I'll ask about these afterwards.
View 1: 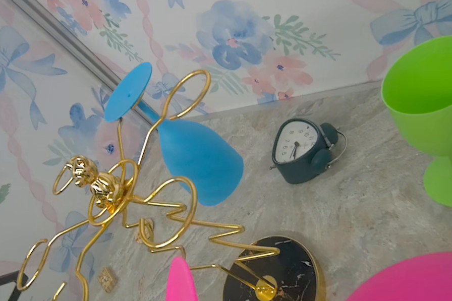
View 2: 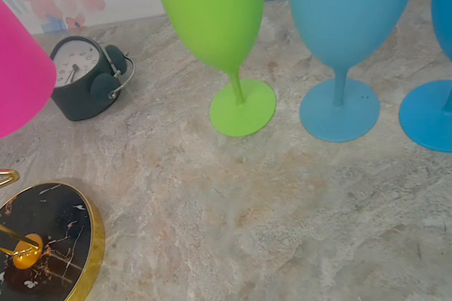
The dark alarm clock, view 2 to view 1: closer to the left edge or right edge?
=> right edge
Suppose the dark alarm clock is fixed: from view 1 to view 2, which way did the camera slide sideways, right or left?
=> right
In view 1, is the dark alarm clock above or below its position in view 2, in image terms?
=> below
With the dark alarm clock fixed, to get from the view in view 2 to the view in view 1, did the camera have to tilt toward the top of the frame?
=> yes
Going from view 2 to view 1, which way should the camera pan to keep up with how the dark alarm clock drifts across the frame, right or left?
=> right
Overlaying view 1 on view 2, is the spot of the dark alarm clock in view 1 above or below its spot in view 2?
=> below
